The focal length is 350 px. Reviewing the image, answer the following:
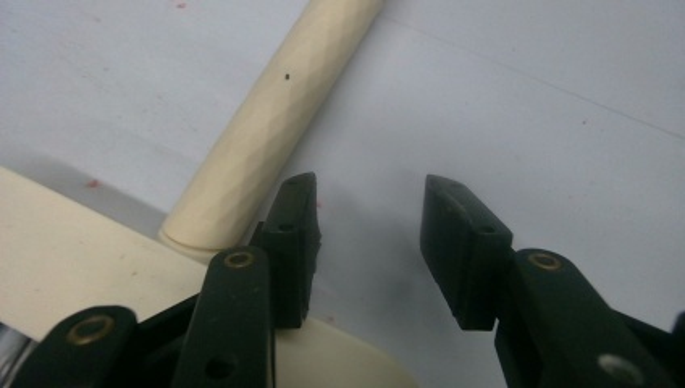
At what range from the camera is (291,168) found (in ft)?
0.40

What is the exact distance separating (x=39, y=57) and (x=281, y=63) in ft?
0.30

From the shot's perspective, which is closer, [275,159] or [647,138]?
[275,159]

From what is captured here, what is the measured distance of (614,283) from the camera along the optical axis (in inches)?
4.65

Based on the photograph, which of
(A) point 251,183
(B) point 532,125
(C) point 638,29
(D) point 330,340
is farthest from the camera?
(C) point 638,29

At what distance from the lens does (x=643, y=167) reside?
5.30 inches

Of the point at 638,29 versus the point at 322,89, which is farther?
the point at 638,29

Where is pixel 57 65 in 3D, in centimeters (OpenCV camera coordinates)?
(-10.5, -4.7, 12.8)

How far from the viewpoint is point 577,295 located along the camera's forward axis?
0.06 metres

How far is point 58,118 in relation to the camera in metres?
0.12

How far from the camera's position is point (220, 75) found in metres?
0.13

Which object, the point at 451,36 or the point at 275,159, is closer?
the point at 275,159

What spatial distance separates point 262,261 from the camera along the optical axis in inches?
2.80

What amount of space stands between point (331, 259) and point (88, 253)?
0.07 m

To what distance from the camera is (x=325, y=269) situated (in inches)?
4.39

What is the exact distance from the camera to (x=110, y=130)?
0.12 meters

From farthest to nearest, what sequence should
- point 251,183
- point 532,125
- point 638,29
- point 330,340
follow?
point 638,29 → point 532,125 → point 251,183 → point 330,340

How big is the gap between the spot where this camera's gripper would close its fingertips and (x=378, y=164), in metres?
0.02

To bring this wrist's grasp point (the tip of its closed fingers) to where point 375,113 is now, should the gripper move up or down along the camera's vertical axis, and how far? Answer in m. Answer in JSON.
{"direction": "up", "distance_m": 0.037}

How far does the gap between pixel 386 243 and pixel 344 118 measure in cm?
4.8

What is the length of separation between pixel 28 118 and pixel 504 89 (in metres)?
0.18

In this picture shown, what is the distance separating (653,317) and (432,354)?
7.7 cm

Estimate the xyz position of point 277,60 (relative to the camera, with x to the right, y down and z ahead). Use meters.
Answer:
(-0.023, -0.047, 0.123)

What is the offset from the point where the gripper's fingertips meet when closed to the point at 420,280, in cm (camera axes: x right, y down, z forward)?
(1.7, 2.1, 0.1)

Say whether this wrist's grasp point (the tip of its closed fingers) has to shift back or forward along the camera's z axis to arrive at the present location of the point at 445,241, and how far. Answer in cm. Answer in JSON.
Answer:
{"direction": "back", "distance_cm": 2.8}

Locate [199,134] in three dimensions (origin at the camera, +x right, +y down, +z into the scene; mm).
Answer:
(-50, -21, 123)
